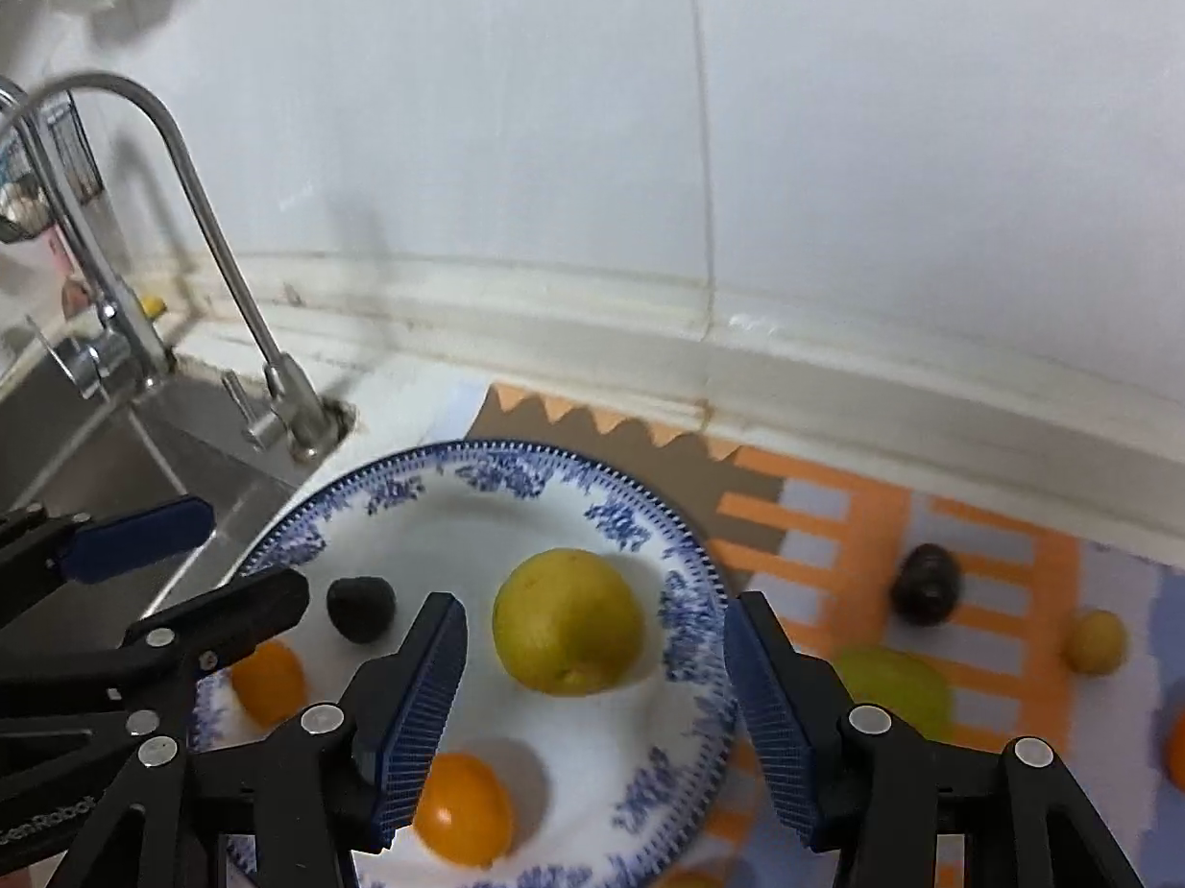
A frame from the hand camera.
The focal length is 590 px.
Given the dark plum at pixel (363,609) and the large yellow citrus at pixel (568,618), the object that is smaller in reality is the dark plum.
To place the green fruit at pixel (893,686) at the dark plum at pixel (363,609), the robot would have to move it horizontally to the left in the image.
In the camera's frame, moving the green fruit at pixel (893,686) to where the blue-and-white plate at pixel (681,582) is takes 5 cm left, 2 cm up and 7 cm forward.
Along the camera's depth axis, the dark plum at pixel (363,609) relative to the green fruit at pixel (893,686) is farther.
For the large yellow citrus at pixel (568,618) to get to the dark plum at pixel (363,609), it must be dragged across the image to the left.
